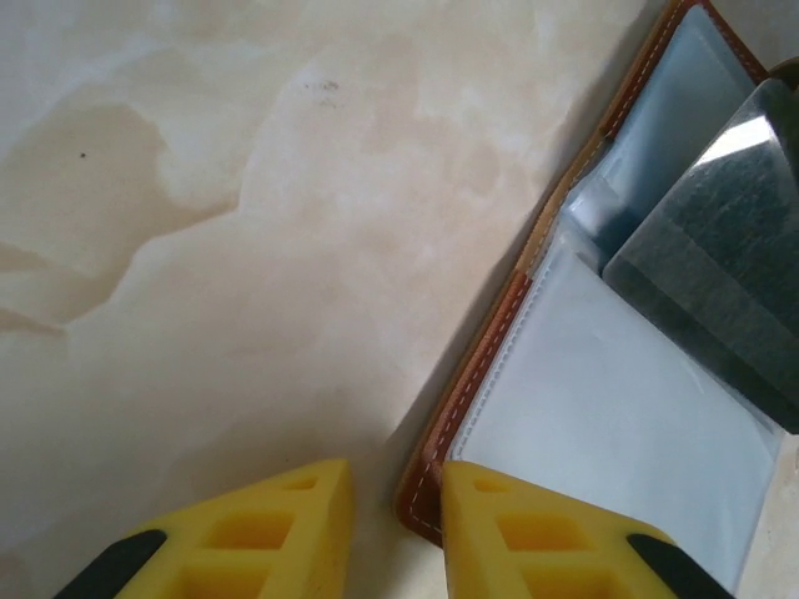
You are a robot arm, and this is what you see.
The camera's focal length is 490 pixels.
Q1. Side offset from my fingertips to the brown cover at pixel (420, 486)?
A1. Right by 0.5 cm

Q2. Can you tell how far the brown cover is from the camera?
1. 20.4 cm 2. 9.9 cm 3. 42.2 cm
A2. 2

